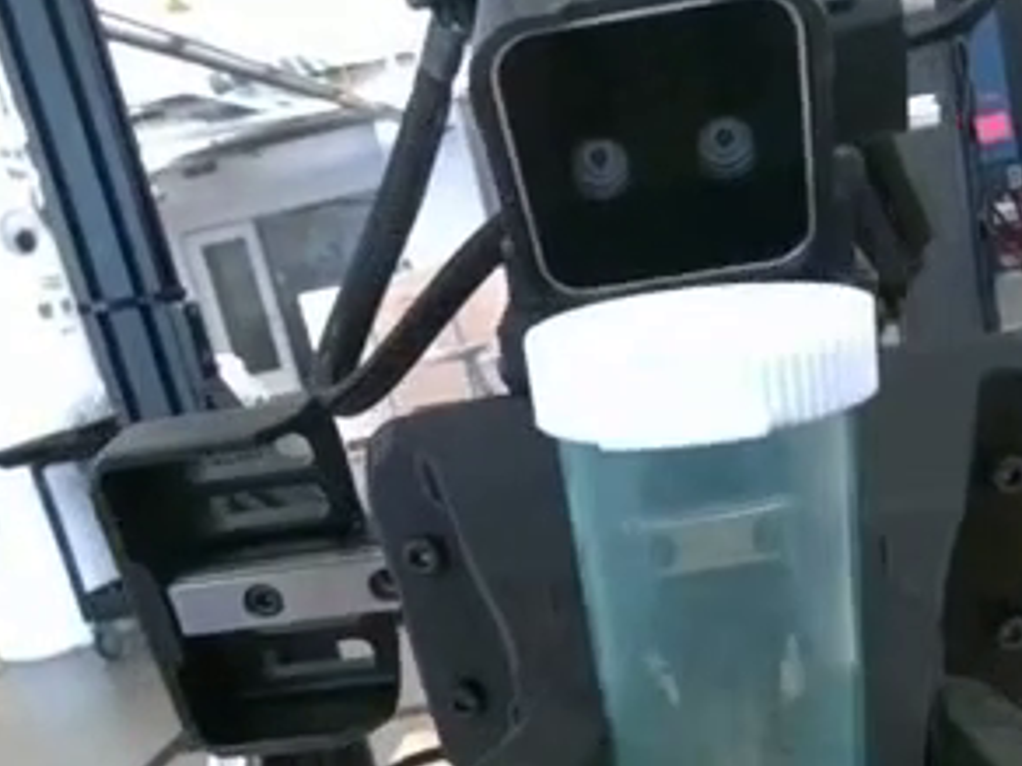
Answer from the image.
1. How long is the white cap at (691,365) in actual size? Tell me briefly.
Roughly 2.7 cm.
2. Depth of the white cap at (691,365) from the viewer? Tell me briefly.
Somewhere near 8.3 cm.
